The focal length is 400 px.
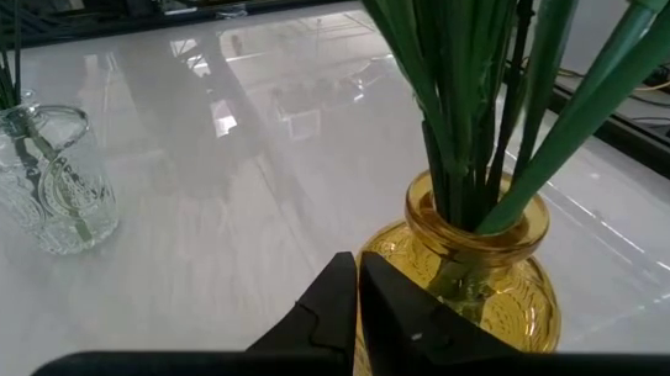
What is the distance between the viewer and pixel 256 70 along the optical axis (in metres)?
0.444

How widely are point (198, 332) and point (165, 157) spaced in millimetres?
169

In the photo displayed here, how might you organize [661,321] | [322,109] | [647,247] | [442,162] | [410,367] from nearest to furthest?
1. [410,367]
2. [442,162]
3. [661,321]
4. [647,247]
5. [322,109]

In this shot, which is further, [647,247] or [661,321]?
[647,247]

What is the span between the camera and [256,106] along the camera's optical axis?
0.384 meters

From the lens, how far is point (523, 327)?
113 millimetres

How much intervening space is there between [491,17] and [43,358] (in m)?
0.241

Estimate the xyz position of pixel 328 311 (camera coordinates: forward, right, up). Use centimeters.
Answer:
(7.0, -0.1, -2.2)

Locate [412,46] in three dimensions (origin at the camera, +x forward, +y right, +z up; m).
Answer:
(0.083, 0.016, 0.029)

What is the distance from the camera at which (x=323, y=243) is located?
250mm

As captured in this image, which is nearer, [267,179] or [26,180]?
[26,180]

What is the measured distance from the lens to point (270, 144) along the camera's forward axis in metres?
0.335

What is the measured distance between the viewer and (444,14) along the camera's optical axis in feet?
0.256

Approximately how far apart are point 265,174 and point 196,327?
13.1 centimetres

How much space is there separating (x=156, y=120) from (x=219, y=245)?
17.9cm

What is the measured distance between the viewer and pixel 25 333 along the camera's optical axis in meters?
0.201

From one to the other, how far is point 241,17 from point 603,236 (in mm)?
526

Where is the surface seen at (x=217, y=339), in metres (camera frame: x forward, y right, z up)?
(0.200, -0.060, -0.078)

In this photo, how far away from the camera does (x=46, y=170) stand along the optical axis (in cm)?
22.0

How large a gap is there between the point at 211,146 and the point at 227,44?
0.745ft

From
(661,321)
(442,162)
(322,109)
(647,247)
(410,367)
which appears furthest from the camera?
(322,109)

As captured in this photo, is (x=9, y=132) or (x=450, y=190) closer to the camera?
(x=450, y=190)

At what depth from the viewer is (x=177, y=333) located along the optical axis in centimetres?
20.2
